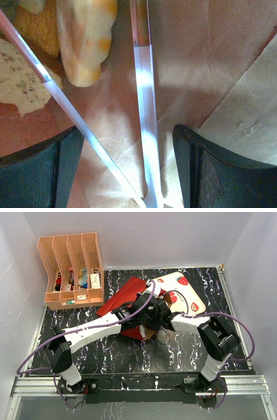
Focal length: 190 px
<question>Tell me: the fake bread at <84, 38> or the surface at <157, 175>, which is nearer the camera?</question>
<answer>the fake bread at <84, 38></answer>
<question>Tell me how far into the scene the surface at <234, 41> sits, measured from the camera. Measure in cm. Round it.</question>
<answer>11 cm</answer>
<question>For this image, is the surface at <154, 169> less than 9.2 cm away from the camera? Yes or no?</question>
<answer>no</answer>
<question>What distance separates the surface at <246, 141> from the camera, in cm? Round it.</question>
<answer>12 cm</answer>
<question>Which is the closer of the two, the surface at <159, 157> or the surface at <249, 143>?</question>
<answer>the surface at <249, 143></answer>
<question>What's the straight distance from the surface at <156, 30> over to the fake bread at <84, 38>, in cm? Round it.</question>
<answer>5 cm</answer>
